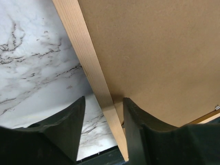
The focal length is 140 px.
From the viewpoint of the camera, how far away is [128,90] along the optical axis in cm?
15.4

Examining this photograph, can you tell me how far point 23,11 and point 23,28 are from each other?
0.011 m

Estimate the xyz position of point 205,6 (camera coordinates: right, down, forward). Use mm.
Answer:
(91, -74, 128)

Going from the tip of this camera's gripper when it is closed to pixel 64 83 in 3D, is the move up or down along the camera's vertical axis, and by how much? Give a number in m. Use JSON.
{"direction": "up", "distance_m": 0.020}

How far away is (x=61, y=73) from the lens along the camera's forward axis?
12.9 cm

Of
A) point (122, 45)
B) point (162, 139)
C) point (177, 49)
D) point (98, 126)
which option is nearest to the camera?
point (162, 139)

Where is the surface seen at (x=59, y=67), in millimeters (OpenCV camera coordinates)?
(-48, -16, 125)

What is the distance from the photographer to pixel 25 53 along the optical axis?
0.109 metres

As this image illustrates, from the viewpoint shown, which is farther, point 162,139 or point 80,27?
point 80,27

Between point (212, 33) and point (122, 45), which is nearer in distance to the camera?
point (122, 45)

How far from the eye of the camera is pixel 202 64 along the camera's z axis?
0.552 feet

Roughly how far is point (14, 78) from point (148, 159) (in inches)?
4.85

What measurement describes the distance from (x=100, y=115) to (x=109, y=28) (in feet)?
0.373

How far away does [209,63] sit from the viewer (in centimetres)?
17.0

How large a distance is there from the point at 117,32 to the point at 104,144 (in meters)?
0.181

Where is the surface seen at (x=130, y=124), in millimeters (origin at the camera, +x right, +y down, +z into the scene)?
(15, 30, 100)

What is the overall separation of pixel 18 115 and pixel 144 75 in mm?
141

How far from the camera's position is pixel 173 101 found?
0.191m

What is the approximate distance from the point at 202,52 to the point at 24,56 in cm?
18.4

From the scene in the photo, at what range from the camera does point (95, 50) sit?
0.117m

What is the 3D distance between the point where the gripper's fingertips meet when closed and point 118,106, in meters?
0.021

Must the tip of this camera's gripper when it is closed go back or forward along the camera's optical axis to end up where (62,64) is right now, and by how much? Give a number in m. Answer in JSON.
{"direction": "back", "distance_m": 0.025}

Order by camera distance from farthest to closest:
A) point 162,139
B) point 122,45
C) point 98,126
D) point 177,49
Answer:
point 98,126
point 177,49
point 122,45
point 162,139

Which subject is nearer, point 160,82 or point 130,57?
point 130,57

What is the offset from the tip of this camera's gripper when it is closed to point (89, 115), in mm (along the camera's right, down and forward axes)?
(-22, 22, 25)

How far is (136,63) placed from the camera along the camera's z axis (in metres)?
0.137

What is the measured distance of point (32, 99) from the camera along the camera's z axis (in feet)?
0.442
